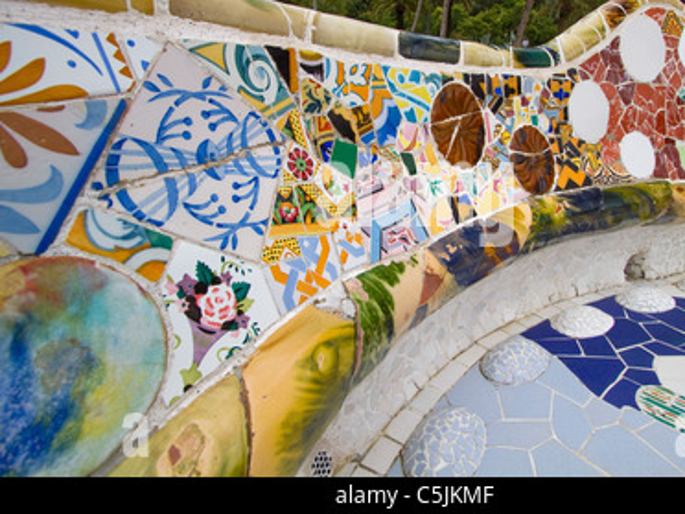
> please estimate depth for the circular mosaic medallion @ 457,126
roughly 103.5 cm
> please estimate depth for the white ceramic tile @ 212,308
roughly 63.4 cm
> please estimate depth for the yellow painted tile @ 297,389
roughly 62.1 cm
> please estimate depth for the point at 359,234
roughly 84.0 cm
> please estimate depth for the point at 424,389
roughly 103.6 cm
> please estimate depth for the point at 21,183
roughly 53.3 cm
